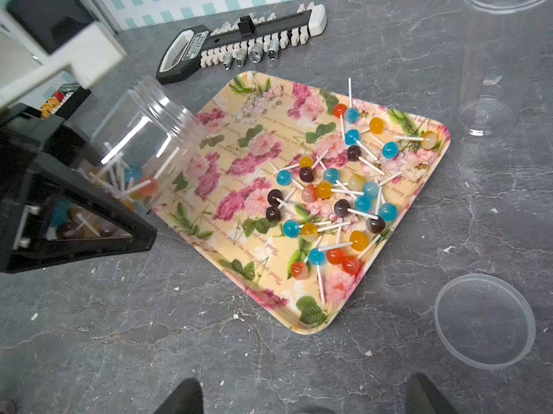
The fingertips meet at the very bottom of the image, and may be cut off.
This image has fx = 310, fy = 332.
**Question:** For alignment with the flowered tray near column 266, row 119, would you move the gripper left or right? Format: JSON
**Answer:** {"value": "left"}

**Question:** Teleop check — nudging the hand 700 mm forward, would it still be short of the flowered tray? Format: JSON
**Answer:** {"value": false}

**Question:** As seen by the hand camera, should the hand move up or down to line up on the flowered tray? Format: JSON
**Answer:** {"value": "up"}

